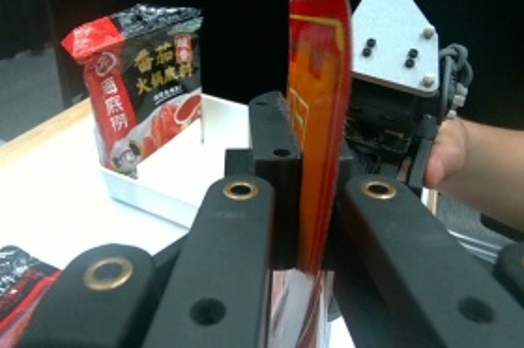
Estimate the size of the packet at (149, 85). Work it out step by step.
True size: about 15.2 cm
Endpoints: (125, 10), (168, 140)
Size in the image = sqrt((168 - 125)^2 + (140 - 10)^2) = 137 px
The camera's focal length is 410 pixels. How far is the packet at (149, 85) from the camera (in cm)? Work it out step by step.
Distance = focal length * true size / size in the image = 410 * 15.2 / 137 = 45.5 cm
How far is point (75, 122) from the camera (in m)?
0.645
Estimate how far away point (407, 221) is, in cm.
6.6
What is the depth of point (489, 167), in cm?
34.4
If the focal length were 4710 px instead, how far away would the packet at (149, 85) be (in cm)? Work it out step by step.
Distance = focal length * true size / size in the image = 4710 * 15.2 / 137 = 522.6 cm
